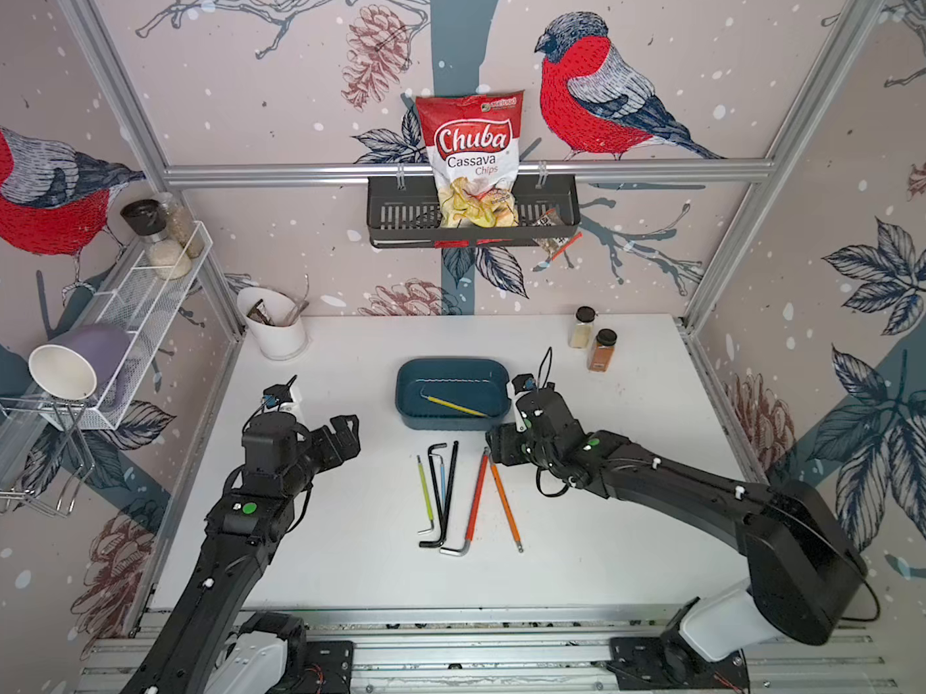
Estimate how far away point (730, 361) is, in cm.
112.5
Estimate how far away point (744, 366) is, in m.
1.071
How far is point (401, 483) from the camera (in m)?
0.955
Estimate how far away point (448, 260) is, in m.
1.162
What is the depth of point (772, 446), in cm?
99.1
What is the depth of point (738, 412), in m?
1.102
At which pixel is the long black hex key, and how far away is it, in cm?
(455, 445), 100.5 cm
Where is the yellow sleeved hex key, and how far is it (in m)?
(420, 387), 1.092 m
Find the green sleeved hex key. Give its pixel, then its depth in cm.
(424, 488), 94.6 cm
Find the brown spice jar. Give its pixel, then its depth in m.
(600, 360), 1.101 m
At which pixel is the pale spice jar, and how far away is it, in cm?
(581, 337), 115.9 cm
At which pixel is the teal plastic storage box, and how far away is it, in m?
(470, 394), 1.091 m
